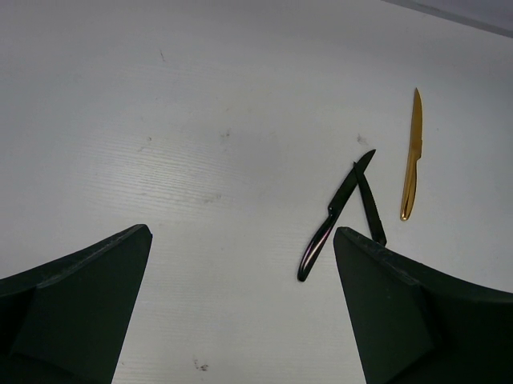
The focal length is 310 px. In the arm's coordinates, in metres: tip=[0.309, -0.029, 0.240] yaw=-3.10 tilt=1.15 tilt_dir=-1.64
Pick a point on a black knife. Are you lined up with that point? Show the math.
Black knife: at (342, 195)
Spot straight below the gripper: (199, 258)
Offset right in the picture ≈ 0.183 m
Offset up in the picture ≈ 0.086 m
Picture right, in the arm's axes = (cos(yaw), sin(yaw)) = (cos(-3.10), sin(-3.10)) = (-0.999, -0.042)
Picture up, in the arm's axes = (-sin(yaw), cos(yaw)) = (0.042, -0.999)
Move = offset right · picture right + offset up · picture up = 0.183 · (-0.999, -0.042) + 0.086 · (0.042, -0.999) = (-0.179, -0.094) m
Goal = tip + move = (0.309, -0.029) + (-0.179, -0.094) = (0.130, -0.123) m
Length of the move = √((-0.179)² + (-0.094)²) = 0.202 m
Lined up (within 0.02 m)? 0.202 ≥ 0.02, so no
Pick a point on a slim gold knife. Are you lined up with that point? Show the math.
Slim gold knife: at (415, 135)
Spot straight below the gripper: (199, 258)
Offset right in the picture ≈ 0.311 m
Offset up in the picture ≈ 0.188 m
Picture right, in the arm's axes = (cos(yaw), sin(yaw)) = (cos(-3.10), sin(-3.10)) = (-0.999, -0.042)
Picture up, in the arm's axes = (-sin(yaw), cos(yaw)) = (0.042, -0.999)
Move = offset right · picture right + offset up · picture up = 0.311 · (-0.999, -0.042) + 0.188 · (0.042, -0.999) = (-0.303, -0.201) m
Goal = tip + move = (0.309, -0.029) + (-0.303, -0.201) = (0.006, -0.230) m
Length of the move = √((-0.303)² + (-0.201)²) = 0.364 m
Lined up (within 0.02 m)? 0.364 ≥ 0.02, so no
